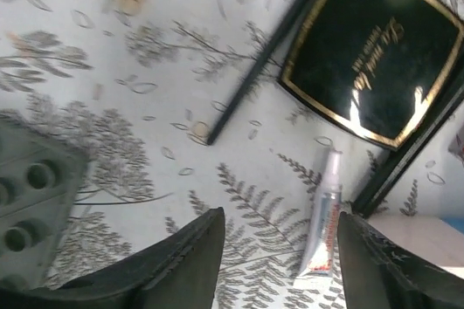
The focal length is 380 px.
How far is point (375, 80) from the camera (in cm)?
15.8
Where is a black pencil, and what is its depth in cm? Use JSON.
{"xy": [295, 11], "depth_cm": 16.8}
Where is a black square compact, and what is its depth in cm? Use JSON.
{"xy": [377, 42], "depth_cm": 15.5}
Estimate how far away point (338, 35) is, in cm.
15.4
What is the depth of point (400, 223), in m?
0.178
